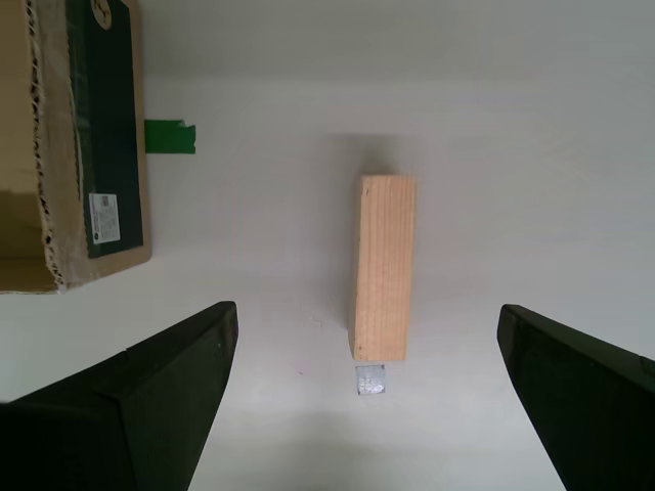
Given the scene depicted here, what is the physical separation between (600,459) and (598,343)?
0.021m

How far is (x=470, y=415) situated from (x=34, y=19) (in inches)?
14.85

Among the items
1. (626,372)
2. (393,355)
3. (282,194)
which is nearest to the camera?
(626,372)

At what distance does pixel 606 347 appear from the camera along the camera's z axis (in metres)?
0.077

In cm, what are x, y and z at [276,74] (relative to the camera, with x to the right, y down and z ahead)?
(-4.4, -13.4, 30.3)

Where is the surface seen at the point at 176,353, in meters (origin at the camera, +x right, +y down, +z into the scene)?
(-0.029, 0.019, 0.073)

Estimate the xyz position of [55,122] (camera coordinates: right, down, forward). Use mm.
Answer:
(-131, -59, 184)

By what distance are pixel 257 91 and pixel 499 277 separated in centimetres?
24.5

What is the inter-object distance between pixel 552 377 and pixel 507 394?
0.292 m

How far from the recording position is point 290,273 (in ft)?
1.064

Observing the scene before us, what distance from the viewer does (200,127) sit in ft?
1.012

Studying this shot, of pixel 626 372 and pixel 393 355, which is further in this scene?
pixel 393 355

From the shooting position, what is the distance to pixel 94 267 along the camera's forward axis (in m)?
0.230

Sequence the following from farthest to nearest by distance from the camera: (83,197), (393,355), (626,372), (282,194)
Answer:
(282,194) → (393,355) → (83,197) → (626,372)

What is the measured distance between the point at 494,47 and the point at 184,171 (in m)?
0.259

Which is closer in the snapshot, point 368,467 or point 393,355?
point 393,355

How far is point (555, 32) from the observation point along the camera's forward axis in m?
0.301

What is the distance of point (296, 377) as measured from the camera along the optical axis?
1.100 feet

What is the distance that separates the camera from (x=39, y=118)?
0.144m

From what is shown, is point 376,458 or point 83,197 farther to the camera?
point 376,458

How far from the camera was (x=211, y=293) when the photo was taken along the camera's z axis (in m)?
0.326

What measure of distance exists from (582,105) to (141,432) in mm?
362

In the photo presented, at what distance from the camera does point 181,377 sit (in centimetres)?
7.5
